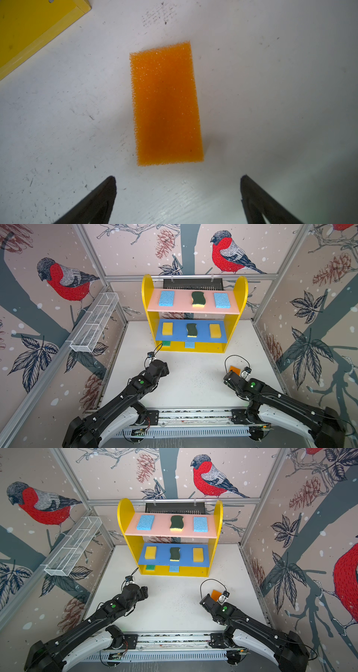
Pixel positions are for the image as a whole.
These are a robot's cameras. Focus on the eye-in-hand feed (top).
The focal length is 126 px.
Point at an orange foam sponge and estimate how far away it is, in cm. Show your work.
Pixel: (165, 103)
Endpoints: (158, 48), (171, 163)
Span in pixels = sqrt((171 - 158)^2 + (163 - 48)^2) = 116 px
Actual span ≈ 11.3 cm
Distance = focal length * actual span / span in pixels = 126 * 11.3 / 116 = 12.3 cm
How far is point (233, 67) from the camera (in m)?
0.140
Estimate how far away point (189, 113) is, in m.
0.125
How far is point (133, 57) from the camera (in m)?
0.140
